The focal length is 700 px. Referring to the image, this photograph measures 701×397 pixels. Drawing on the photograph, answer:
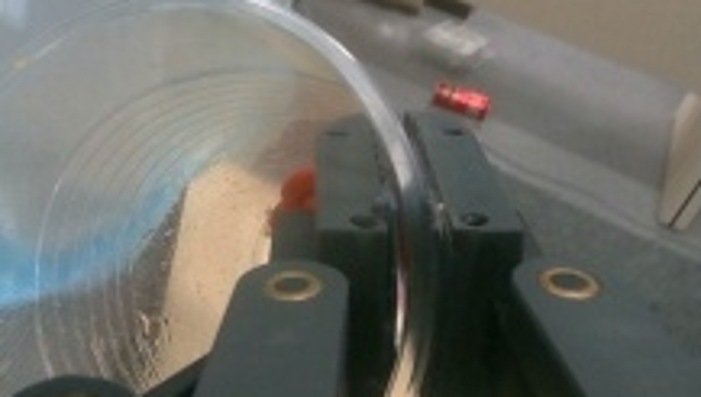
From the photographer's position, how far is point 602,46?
1.453 m

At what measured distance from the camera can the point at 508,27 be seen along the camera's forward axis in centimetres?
219.4

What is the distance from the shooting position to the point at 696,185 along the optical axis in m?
1.541

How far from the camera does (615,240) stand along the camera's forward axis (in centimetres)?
156.3

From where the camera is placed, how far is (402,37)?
78.97 inches

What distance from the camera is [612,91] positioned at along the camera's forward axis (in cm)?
203.4

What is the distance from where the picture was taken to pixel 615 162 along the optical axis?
1778mm

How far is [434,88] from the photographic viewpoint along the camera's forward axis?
72.66 inches

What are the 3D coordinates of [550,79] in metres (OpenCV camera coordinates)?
(0.572, -0.346, 2.013)

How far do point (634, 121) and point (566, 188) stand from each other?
1.445 feet

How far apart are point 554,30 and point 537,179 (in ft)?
1.177

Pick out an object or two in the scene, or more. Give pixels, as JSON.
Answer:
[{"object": "lid", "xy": [124, 221]}]

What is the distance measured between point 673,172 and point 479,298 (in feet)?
5.838

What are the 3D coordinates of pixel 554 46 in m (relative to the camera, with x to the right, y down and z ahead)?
(0.627, -0.472, 2.159)
